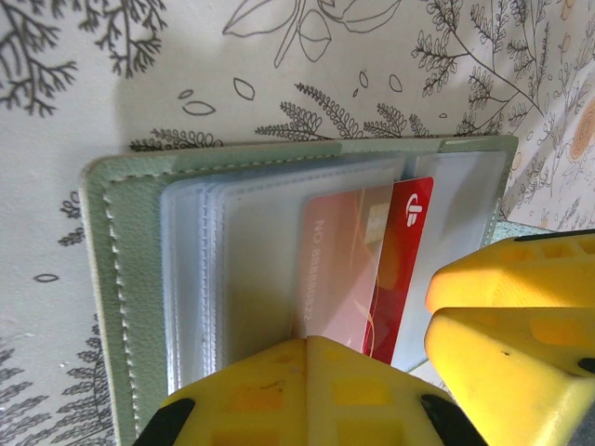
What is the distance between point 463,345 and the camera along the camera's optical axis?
0.092 meters

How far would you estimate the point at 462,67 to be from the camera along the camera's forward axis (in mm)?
117

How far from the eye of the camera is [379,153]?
0.100 metres

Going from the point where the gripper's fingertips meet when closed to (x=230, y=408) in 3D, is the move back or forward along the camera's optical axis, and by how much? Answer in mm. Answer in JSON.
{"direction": "back", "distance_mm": 31}

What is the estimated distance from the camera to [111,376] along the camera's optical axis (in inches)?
2.94

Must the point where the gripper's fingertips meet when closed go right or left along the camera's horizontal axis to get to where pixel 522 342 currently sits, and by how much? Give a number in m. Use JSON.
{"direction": "right", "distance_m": 0.048}

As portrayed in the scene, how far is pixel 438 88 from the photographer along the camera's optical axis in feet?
0.369

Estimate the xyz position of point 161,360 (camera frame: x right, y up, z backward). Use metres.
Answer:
(-0.031, -0.030, -0.079)

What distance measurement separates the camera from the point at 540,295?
109 millimetres

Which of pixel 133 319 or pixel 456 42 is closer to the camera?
pixel 133 319

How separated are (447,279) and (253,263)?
0.076m

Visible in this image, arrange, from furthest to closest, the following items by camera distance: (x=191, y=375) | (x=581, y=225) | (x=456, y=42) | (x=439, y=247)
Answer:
1. (x=581, y=225)
2. (x=439, y=247)
3. (x=456, y=42)
4. (x=191, y=375)

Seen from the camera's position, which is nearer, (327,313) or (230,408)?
(230,408)

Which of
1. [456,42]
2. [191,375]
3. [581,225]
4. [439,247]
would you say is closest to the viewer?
[191,375]

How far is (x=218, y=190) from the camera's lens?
0.209 ft

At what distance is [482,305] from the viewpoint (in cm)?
11.8

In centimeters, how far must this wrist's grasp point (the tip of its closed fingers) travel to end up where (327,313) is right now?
1.2

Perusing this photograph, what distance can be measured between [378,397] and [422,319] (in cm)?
8.8

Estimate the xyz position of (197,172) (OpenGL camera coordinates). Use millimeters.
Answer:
(-20, 10, -70)

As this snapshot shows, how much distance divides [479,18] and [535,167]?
0.367 ft

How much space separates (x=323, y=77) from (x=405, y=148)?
0.124 ft

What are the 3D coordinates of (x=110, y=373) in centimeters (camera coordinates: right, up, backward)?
(-3.9, -3.1, -7.4)

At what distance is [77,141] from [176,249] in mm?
24

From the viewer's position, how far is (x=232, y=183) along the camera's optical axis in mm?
65

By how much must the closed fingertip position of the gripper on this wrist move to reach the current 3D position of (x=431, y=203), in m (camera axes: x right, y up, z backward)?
(0.043, 0.041, -0.029)
